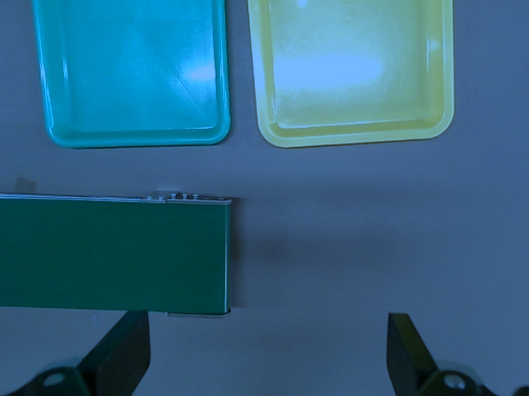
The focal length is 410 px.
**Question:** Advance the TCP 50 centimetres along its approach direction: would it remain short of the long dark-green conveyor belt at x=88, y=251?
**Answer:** No

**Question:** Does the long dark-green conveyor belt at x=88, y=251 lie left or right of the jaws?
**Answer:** Left

